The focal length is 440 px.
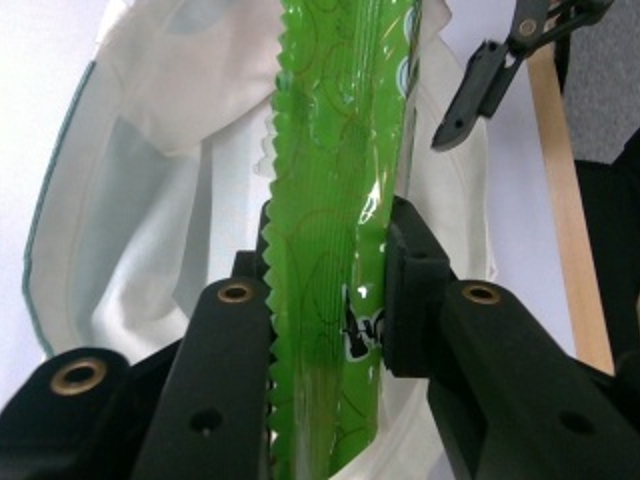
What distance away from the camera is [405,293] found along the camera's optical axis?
0.08 m

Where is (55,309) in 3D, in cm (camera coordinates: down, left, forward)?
(2.9, 10.9, 17.4)

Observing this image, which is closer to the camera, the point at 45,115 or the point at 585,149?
the point at 45,115

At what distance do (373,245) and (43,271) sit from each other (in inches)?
5.82

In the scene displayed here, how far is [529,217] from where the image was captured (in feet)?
0.99

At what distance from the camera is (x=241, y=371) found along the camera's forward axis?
0.196 ft

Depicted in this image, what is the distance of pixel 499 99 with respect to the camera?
16.2 cm

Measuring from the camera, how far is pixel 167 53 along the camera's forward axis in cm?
24.1

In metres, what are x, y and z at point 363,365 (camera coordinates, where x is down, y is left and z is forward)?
(0.027, -0.009, 0.093)

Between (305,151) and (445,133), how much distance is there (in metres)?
0.10

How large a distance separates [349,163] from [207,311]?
0.04m

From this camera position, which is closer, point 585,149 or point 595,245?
point 595,245

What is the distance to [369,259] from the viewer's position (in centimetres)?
9.1

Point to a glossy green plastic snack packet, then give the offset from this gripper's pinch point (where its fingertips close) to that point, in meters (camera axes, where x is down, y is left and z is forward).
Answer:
(335, 201), offset (-0.003, -0.002, -0.021)

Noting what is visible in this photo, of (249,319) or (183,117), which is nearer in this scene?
(249,319)

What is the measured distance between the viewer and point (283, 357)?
79 mm

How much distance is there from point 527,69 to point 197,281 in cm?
29.6

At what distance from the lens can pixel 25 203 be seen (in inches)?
11.72
